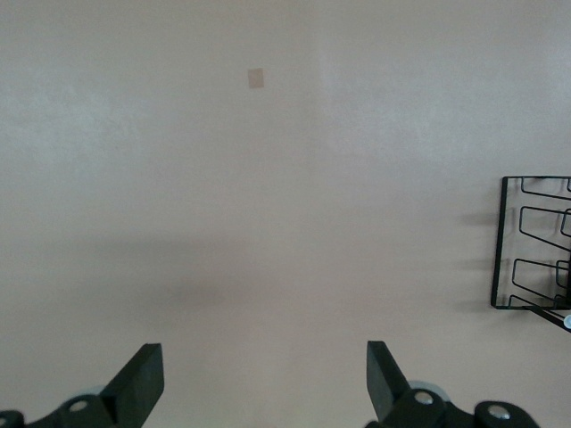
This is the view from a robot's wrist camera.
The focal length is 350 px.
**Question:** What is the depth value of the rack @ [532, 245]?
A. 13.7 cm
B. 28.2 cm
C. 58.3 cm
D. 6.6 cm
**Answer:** C.

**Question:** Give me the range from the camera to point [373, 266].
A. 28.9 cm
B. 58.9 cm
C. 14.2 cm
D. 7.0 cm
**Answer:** B.

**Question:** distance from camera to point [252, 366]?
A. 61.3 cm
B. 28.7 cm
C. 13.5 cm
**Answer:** A.

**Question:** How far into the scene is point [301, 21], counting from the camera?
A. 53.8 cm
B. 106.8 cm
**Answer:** A.

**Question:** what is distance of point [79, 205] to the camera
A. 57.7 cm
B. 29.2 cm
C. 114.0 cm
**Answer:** A.

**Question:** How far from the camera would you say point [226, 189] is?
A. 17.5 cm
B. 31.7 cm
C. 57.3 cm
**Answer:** C.

